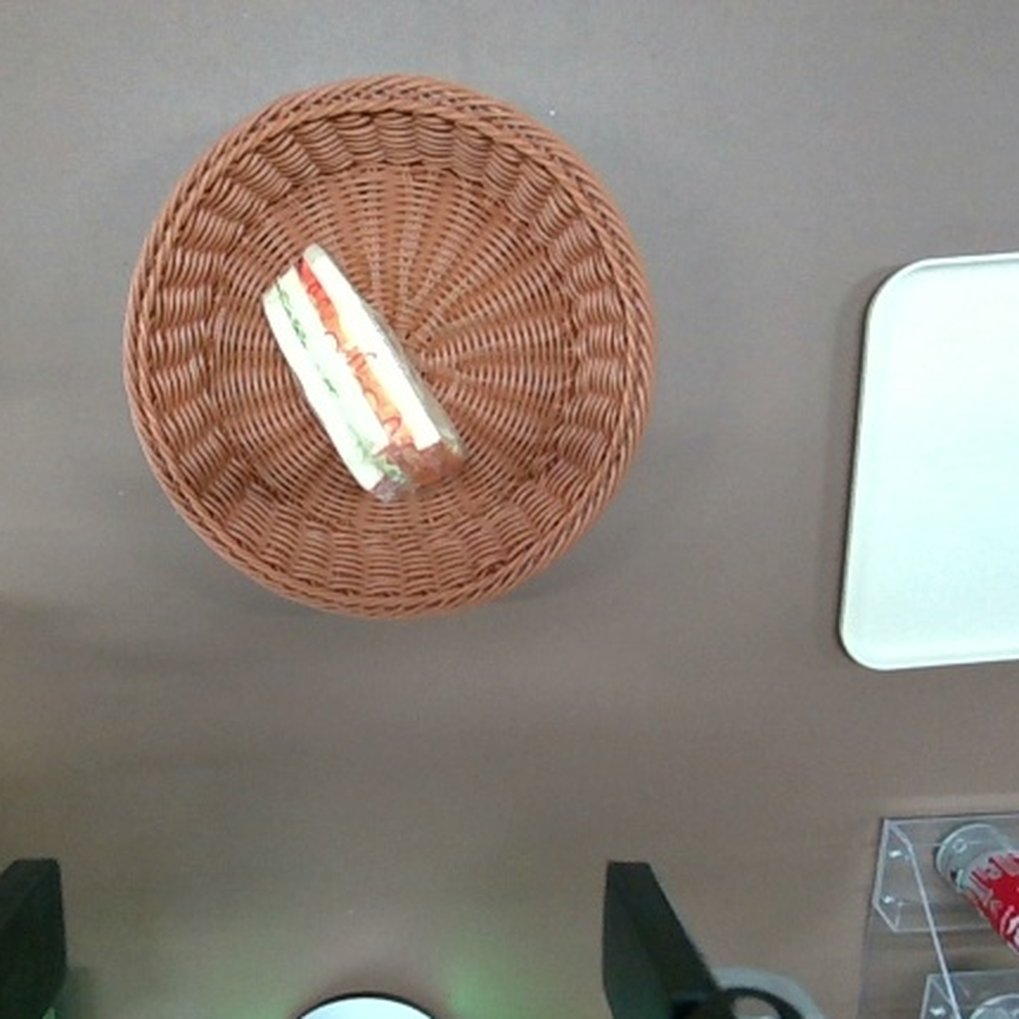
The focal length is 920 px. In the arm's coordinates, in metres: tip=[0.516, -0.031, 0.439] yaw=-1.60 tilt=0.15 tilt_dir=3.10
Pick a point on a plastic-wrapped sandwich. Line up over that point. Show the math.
Plastic-wrapped sandwich: pixel (394, 439)
Where the gripper would land: (381, 494)
Offset right in the picture ~ 0.006 m
Offset up in the picture ~ 0.027 m
Picture right, in the arm's axes = (cos(yaw), sin(yaw)) = (cos(-1.60), sin(-1.60)) = (-0.029, -1.000)
Picture up, in the arm's axes = (-sin(yaw), cos(yaw)) = (1.000, -0.029)
Move = offset right * picture right + offset up * picture up = 0.006 * (-0.029, -1.000) + 0.027 * (1.000, -0.029) = (0.027, -0.007) m
Goal = tip + move = (0.516, -0.031) + (0.027, -0.007) = (0.543, -0.038) m
Distance to move = sqrt(0.027**2 + (-0.007)**2) = 0.028 m
Already lined up (within 0.02 m)? 0.028 >= 0.02, so no
